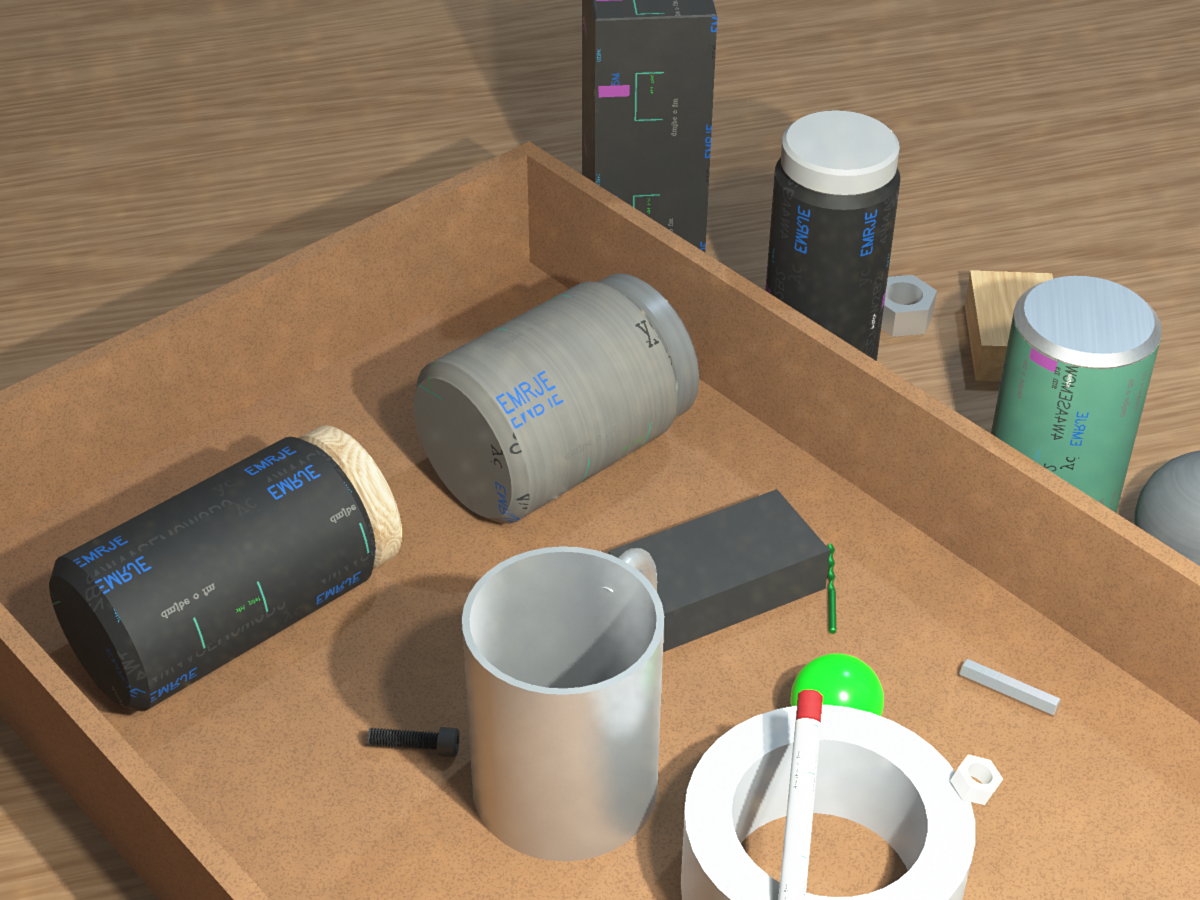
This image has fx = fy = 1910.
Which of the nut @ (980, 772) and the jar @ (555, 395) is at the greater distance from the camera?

the jar

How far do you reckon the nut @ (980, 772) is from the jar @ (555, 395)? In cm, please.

26.5cm

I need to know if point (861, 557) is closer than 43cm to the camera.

no

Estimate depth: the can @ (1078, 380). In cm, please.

84.9cm

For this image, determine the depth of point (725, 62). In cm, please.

126.5cm

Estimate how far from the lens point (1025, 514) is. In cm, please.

86.6cm

